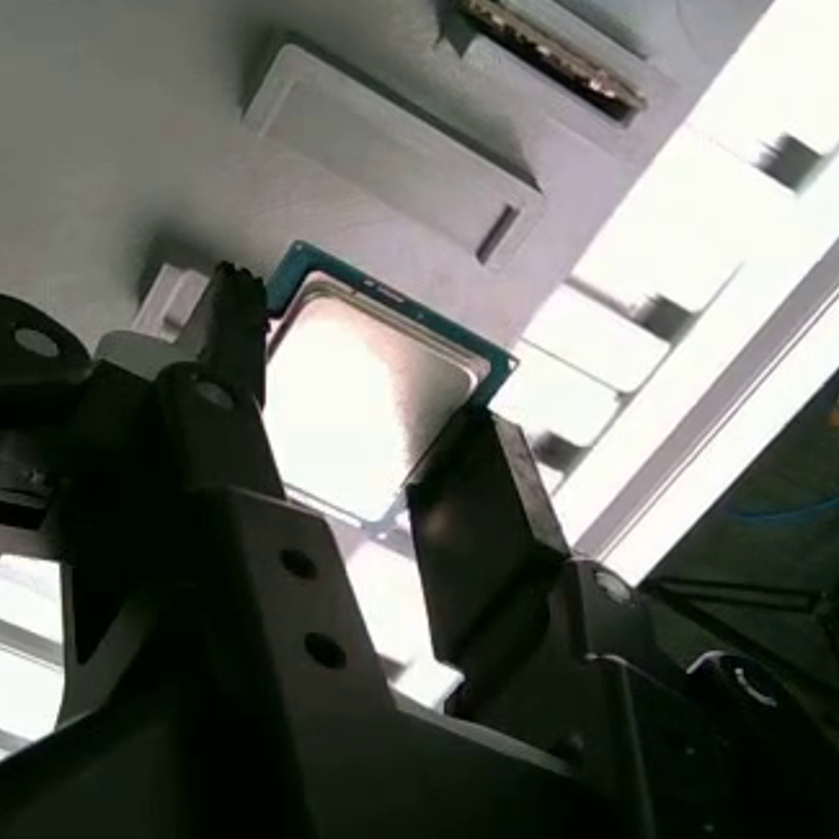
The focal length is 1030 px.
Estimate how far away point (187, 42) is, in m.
0.191
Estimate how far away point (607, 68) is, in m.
0.169
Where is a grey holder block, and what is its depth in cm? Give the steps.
Pixel: (311, 107)
Edge pixels: (265, 80), (528, 234)
Size in the image = sqrt((528 - 265)^2 + (234 - 80)^2) = 305 px
Physical size ≈ 5.7 cm
Depth = focal length * physical size / size in the image = 1030 * 5.7 / 305 = 19.2 cm
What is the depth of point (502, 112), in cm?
19.6
